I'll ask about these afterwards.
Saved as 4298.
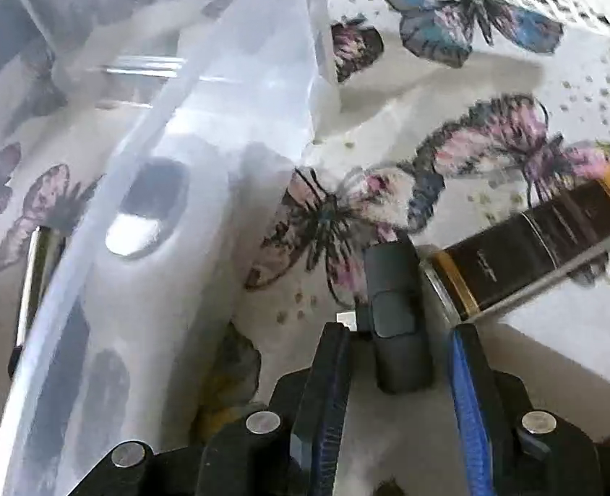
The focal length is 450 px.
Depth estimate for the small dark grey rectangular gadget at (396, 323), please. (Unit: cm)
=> 11.8
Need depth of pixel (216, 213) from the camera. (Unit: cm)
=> 11.7
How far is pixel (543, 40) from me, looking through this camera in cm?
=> 16.0
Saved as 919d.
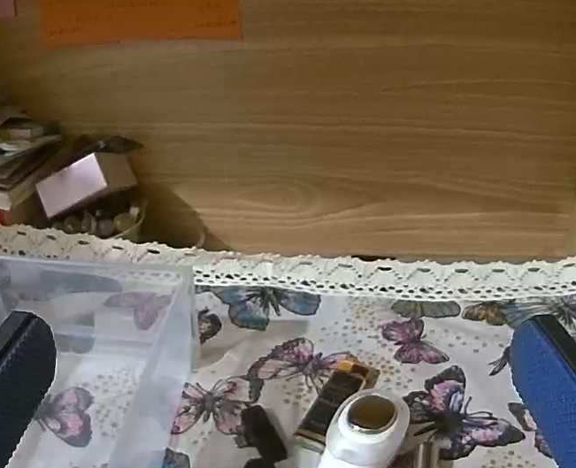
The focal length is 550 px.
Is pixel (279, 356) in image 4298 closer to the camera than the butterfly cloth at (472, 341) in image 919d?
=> Yes
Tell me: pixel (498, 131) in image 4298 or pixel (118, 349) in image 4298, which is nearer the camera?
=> pixel (118, 349) in image 4298
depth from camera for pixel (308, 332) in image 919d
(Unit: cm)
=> 41.4
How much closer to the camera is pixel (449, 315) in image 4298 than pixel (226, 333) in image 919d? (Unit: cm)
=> 29.4
